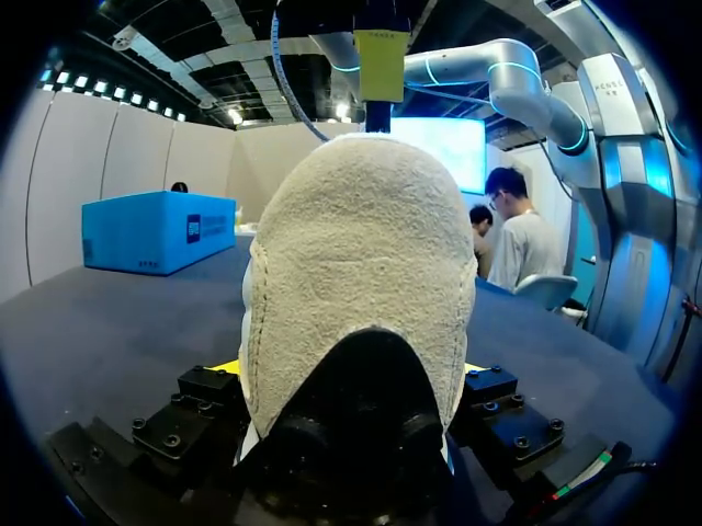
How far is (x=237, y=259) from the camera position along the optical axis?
0.482m

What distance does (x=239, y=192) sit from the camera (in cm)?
237.1

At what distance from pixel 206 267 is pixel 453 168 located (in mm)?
1799

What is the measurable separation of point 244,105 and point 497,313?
5.837m

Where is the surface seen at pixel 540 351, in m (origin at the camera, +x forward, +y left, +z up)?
(0.170, -0.201, -0.087)

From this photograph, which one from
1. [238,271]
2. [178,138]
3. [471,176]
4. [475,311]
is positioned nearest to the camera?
[475,311]

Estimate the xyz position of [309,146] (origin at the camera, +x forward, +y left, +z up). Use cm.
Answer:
(217.4, 41.1, 128.1)

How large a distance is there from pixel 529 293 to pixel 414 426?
0.905 meters

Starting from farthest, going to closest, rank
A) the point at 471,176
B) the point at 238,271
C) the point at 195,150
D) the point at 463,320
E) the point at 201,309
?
the point at 195,150
the point at 471,176
the point at 238,271
the point at 201,309
the point at 463,320

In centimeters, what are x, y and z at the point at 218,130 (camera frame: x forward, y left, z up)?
(201.4, 149.7, 158.1)

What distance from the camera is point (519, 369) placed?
14.6cm

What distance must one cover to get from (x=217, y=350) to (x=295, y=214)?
0.492ft

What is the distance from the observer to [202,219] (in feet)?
1.363

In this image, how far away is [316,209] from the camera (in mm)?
61

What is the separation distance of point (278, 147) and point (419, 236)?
2.650 meters

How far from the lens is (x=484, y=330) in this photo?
0.742 ft

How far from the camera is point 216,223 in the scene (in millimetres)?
497

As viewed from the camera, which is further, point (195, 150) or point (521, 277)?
point (195, 150)

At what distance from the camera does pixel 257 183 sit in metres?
2.333

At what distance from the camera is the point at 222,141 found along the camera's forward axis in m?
2.103

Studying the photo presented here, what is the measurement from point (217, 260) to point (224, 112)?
5.594m

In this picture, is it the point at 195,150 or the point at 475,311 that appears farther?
the point at 195,150

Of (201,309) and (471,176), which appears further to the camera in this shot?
(471,176)
